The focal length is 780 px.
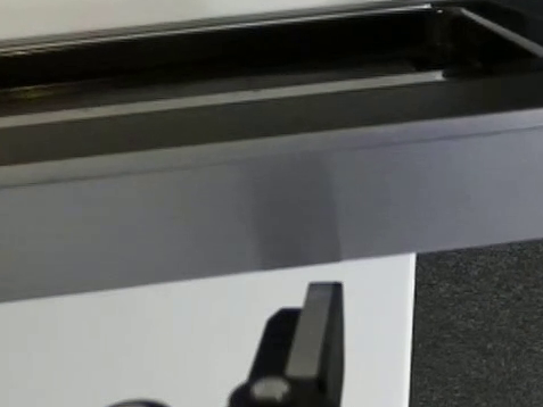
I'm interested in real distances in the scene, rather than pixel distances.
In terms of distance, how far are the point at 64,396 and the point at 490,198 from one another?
0.378m

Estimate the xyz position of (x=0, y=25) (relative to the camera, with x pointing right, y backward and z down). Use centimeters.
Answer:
(-12.7, -40.0, -8.5)

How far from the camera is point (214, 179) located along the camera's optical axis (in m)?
0.146

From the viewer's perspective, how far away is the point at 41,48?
1.157ft

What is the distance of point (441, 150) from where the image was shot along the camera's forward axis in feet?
0.463

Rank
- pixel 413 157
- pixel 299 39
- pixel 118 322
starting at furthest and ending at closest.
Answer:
1. pixel 118 322
2. pixel 299 39
3. pixel 413 157

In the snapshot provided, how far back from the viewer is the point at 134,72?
0.348 meters

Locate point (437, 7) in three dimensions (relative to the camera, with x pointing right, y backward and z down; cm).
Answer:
(7.3, -33.4, -8.6)

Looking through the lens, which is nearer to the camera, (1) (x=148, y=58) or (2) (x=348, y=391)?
(1) (x=148, y=58)

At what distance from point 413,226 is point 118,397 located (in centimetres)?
35.7

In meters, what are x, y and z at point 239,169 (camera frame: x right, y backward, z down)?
(-0.005, -0.145, -0.006)

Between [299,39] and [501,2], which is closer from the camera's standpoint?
[501,2]

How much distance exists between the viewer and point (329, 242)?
0.149 m

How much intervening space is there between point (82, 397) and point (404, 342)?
0.615 ft

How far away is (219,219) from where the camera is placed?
14.8cm

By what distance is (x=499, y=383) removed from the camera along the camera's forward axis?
149.3 cm

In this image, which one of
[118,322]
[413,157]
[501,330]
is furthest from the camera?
[501,330]

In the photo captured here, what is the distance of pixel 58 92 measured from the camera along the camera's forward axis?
34.8 cm

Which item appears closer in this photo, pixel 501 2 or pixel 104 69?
pixel 501 2

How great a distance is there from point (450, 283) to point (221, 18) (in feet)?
3.694

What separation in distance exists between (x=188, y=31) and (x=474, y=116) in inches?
8.75

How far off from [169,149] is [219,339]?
31.7cm

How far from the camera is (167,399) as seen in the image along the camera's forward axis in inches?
18.38
